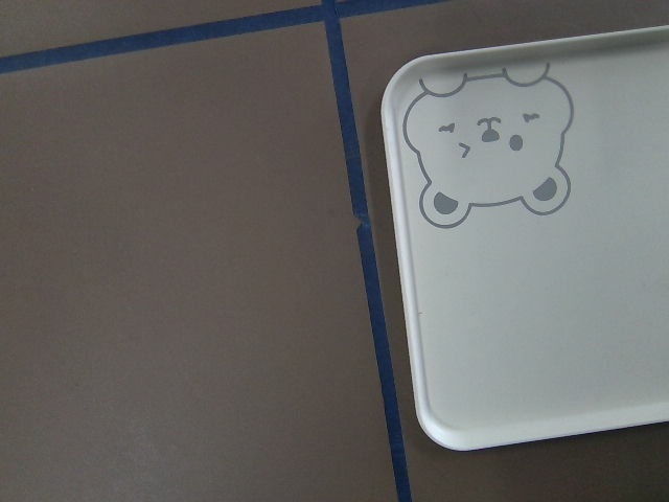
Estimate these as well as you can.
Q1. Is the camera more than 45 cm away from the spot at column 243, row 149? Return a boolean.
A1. false

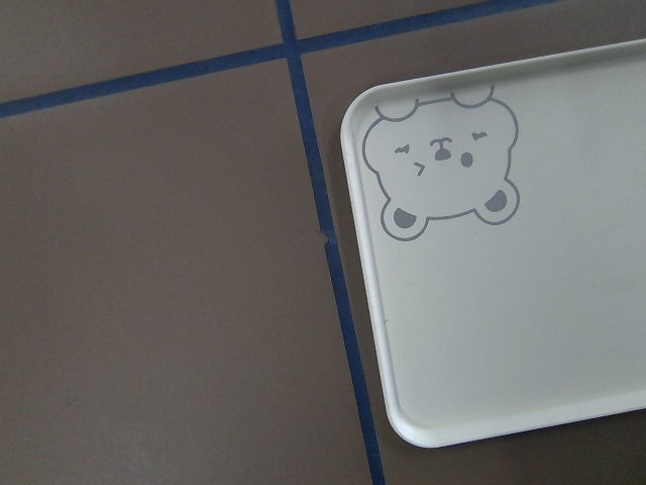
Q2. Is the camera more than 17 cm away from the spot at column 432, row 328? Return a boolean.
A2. true

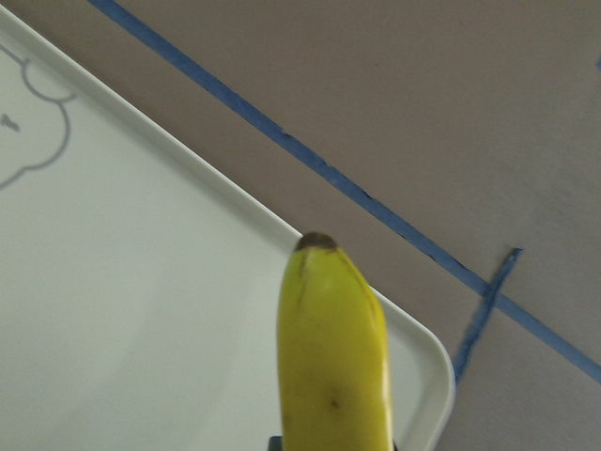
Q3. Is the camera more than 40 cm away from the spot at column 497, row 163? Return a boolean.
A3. false

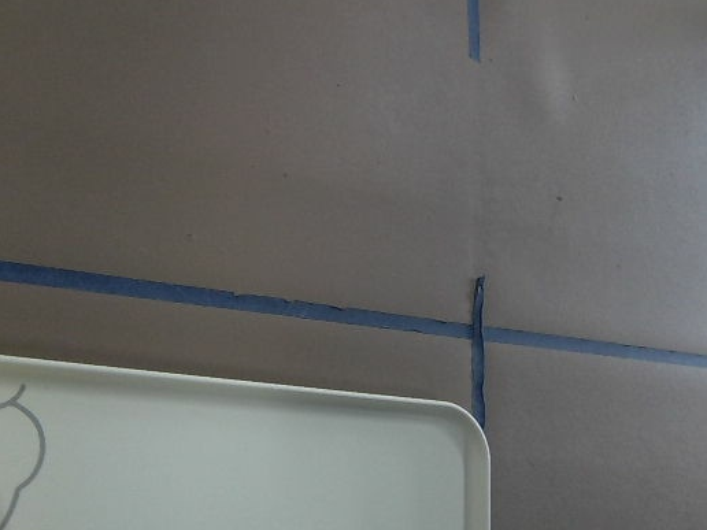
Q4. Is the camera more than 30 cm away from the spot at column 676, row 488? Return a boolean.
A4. true

